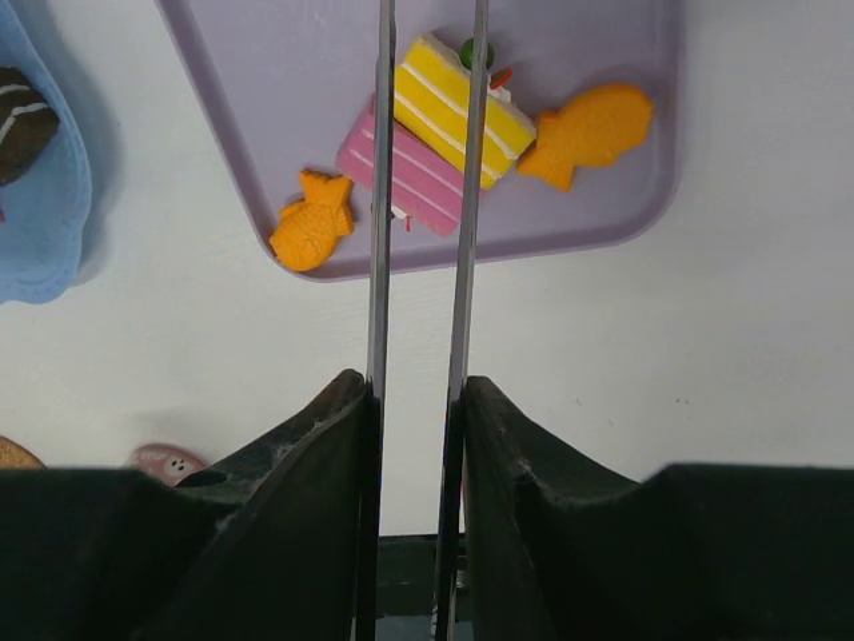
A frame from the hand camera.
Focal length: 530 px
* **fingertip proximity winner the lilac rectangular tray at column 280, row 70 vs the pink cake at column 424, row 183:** The pink cake
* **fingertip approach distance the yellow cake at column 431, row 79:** 0.134 meters
